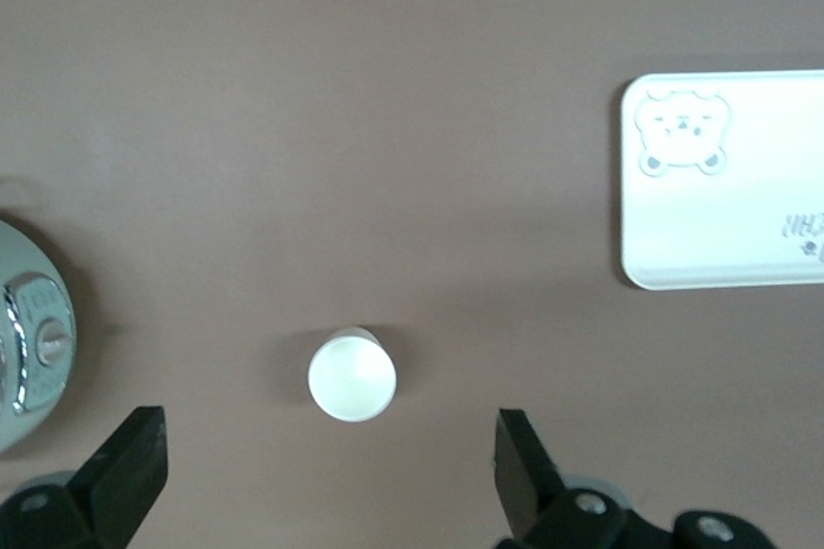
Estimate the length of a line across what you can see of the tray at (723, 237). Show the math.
Actual span ≈ 22.3 cm
Edges: (722, 72), (722, 286)
Span in pixels = 286 − 72 = 214 px
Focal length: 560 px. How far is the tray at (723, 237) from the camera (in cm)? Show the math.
Depth = focal length × actual span / span in pixels = 560 × 22.3 / 214 = 58.4 cm
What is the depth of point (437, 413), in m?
0.591
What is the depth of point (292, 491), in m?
0.591
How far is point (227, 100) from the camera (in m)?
0.565
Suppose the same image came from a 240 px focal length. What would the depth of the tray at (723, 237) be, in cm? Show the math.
Depth = focal length × actual span / span in pixels = 240 × 22.3 / 214 = 25.0 cm
